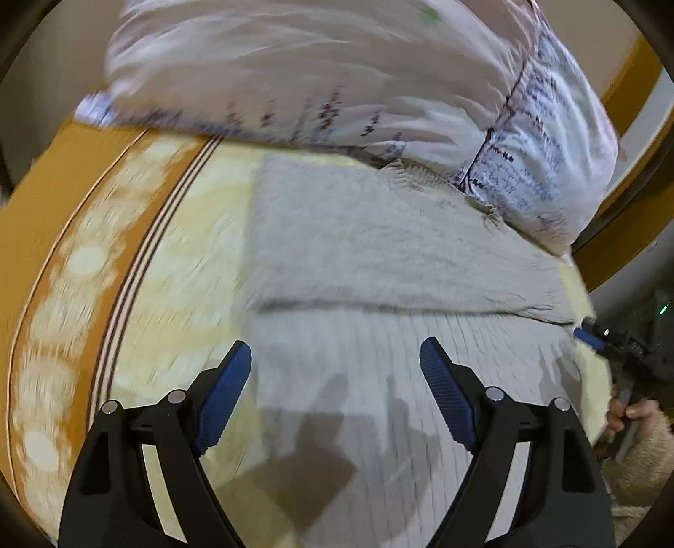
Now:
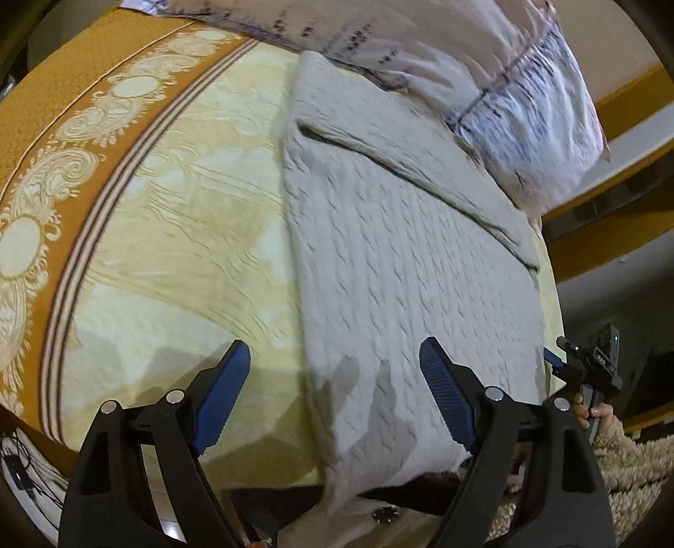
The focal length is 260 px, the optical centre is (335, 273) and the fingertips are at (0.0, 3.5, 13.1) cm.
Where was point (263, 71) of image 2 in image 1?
[220, 199]
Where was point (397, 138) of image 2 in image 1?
[392, 257]
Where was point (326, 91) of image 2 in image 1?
[295, 220]
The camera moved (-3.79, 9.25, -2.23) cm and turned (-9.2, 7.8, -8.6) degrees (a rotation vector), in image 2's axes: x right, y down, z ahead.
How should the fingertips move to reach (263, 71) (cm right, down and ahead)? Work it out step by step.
In image 1: (220, 199)
Lens distortion: too large to triangulate
Depth ≈ 19.3 cm
Right of the camera ≈ -7.2 cm
Down from the camera ≈ -20.1 cm
From the fingertips = (right, down, depth) − fingertips = (-7.2, -20.1, 19.3) − (0.0, 3.5, 13.1) = (-7.2, -23.6, 6.2) cm
Between the fingers? no
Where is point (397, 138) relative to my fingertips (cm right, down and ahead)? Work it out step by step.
In image 1: (392, 257)
Lens distortion: too large to triangulate
Depth ≈ 25.5 cm
Right of the camera ≈ 6.8 cm
Down from the camera ≈ -15.1 cm
From the fingertips = (right, down, depth) − fingertips = (6.8, -15.1, 25.5) − (0.0, 3.5, 13.1) = (6.8, -18.6, 12.4) cm
Between the fingers? no
